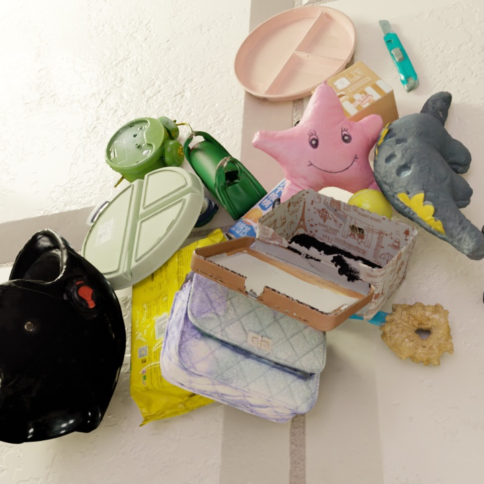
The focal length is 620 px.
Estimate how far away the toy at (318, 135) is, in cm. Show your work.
Edge pixels: (252, 141), (376, 141)
Actual size parallel to the image plane ≈ 17.5 cm
Size in pixels = 376 − 252 = 124 px
Distance from the camera = focal length × actual size / size in pixels = 620 × 17.5 / 124 = 87.5 cm
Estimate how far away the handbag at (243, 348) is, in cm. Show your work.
Edge pixels: (166, 323), (319, 384)
Actual size parallel to the image plane ≈ 19.5 cm
Size in pixels = √((319 − 166)² + (384 − 323)²) = 165 px
Distance from the camera = focal length × actual size / size in pixels = 620 × 19.5 / 165 = 73.3 cm
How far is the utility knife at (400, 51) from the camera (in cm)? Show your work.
Edge pixels: (382, 19), (413, 90)
Actual size parallel to the image plane ≈ 12.9 cm
Size in pixels = √((413 − 382)² + (90 − 19)²) = 77 px
Distance from the camera = focal length × actual size / size in pixels = 620 × 12.9 / 77 = 103.9 cm
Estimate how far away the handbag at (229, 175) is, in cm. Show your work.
Edge pixels: (189, 135), (252, 207)
Actual size parallel to the image plane ≈ 14.5 cm
Size in pixels = √((252 − 189)² + (207 − 135)²) = 96 px
Distance from the camera = focal length × actual size / size in pixels = 620 × 14.5 / 96 = 93.6 cm
